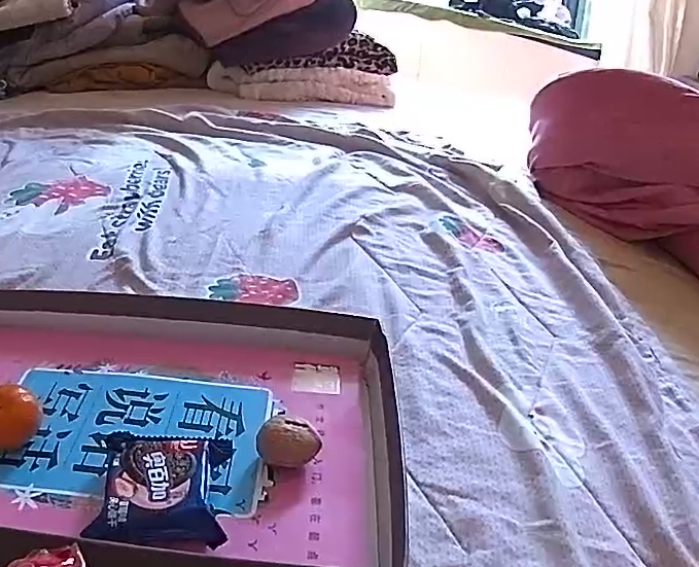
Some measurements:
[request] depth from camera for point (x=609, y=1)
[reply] 2861 millimetres
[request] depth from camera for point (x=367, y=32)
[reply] 1359 millimetres
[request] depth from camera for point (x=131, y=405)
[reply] 364 millimetres
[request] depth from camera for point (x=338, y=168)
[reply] 795 millimetres
